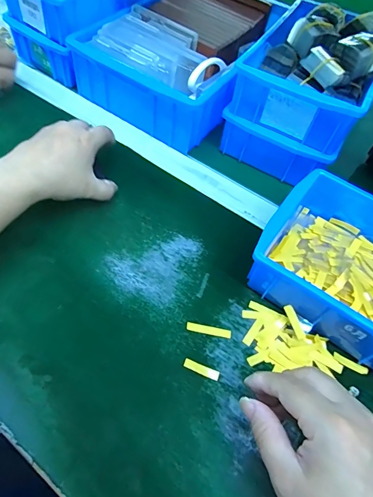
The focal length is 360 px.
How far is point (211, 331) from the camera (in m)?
0.321
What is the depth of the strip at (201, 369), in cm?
30.3
